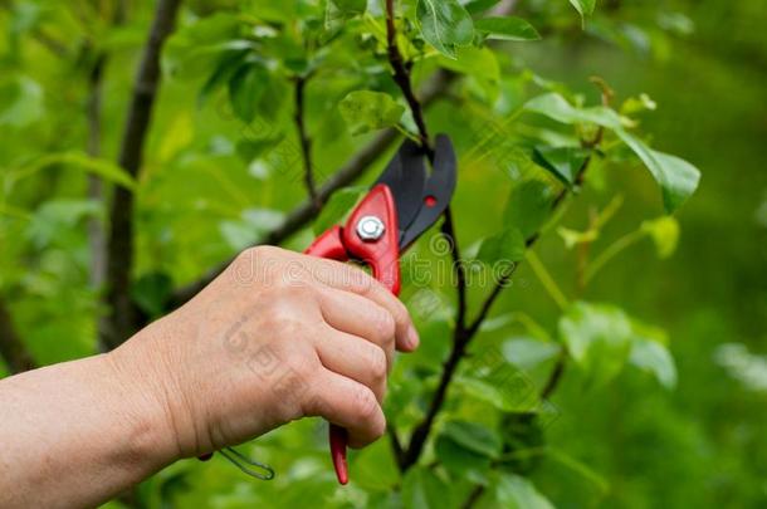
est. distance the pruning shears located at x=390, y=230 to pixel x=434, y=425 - 16.8 centimetres
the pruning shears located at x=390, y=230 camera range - 72.8 centimetres
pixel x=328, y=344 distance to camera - 65.4 centimetres
